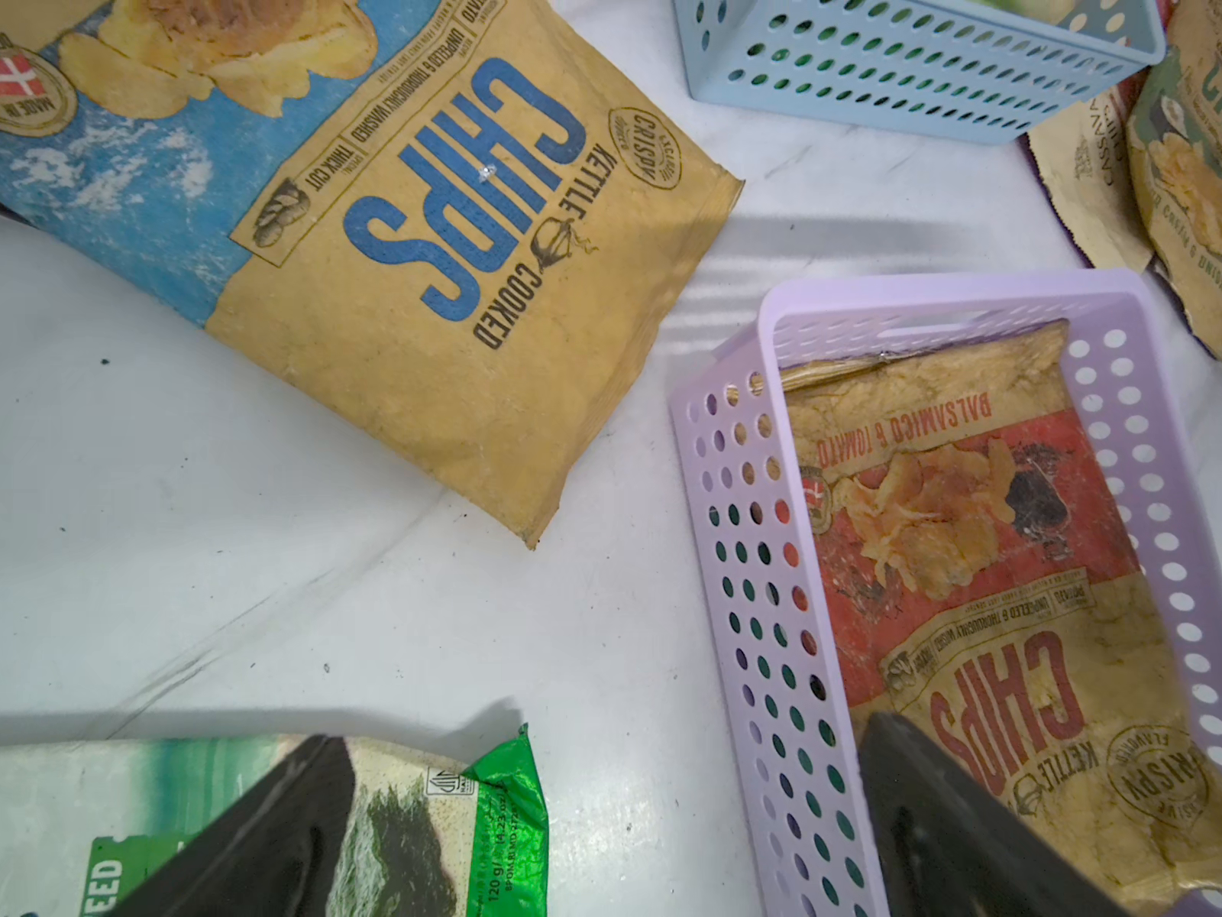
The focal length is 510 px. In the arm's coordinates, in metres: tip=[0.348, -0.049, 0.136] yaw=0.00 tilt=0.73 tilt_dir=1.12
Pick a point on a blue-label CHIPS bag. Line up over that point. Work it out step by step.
Blue-label CHIPS bag: at (395, 186)
Going straight down, the gripper lands at: (467, 647)
Gap right in the picture ~ -0.037 m
Gap up in the picture ~ 0.163 m
Picture right, in the arm's axes = (cos(yaw), sin(yaw)) = (cos(0.00), sin(0.00)) = (1.000, 0.000)
Picture up, in the arm's axes = (-sin(yaw), cos(yaw)) = (0.000, 1.000)
Move = gap right * picture right + gap up * picture up = -0.037 * (1.000, 0.000) + 0.163 * (0.000, 1.000) = (-0.037, 0.163) m
New position = tip + move = (0.348, -0.049) + (-0.037, 0.163) = (0.311, 0.114) m
Distance to move = sqrt((-0.037)**2 + 0.163**2) = 0.167 m
Already lined up (within 0.02 m)? 0.167 >= 0.02, so no
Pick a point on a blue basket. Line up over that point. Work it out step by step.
Blue basket: at (945, 68)
Going straight down, the gripper lands at: (467, 647)
Gap right in the picture ~ 0.233 m
Gap up in the picture ~ 0.274 m
Picture right, in the arm's axes = (cos(yaw), sin(yaw)) = (cos(0.00), sin(0.00)) = (1.000, 0.000)
Picture up, in the arm's axes = (-sin(yaw), cos(yaw)) = (0.000, 1.000)
Move = gap right * picture right + gap up * picture up = 0.233 * (1.000, 0.000) + 0.274 * (0.000, 1.000) = (0.233, 0.274) m
New position = tip + move = (0.348, -0.049) + (0.233, 0.274) = (0.581, 0.225) m
Distance to move = sqrt(0.233**2 + 0.274**2) = 0.360 m
Already lined up (within 0.02 m)? 0.360 >= 0.02, so no
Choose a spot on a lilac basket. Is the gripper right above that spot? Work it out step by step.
Lilac basket: at (822, 319)
Going straight down, the gripper lands at: (467, 647)
Gap right in the picture ~ 0.114 m
Gap up in the picture ~ 0.115 m
Picture right, in the arm's axes = (cos(yaw), sin(yaw)) = (cos(0.00), sin(0.00)) = (1.000, 0.000)
Picture up, in the arm's axes = (-sin(yaw), cos(yaw)) = (0.000, 1.000)
Move = gap right * picture right + gap up * picture up = 0.114 * (1.000, 0.000) + 0.115 * (0.000, 1.000) = (0.114, 0.115) m
New position = tip + move = (0.348, -0.049) + (0.114, 0.115) = (0.462, 0.066) m
Distance to move = sqrt(0.114**2 + 0.115**2) = 0.162 m
Lined up (within 0.02 m)? 0.162 >= 0.02, so no
